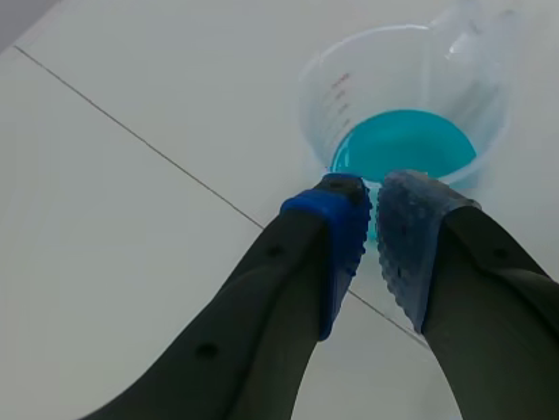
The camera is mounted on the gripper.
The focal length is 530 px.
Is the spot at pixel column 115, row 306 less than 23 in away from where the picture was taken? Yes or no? yes
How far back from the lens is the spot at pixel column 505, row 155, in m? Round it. It's roughly 0.30 m from the lens.
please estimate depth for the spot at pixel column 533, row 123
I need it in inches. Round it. The spot at pixel column 533, row 123 sits about 12 in away.
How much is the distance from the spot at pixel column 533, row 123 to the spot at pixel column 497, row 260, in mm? It comes to 250 mm.
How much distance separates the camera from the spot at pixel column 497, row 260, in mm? That's 86 mm.
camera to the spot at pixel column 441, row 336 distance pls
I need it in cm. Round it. Its depth is about 10 cm.
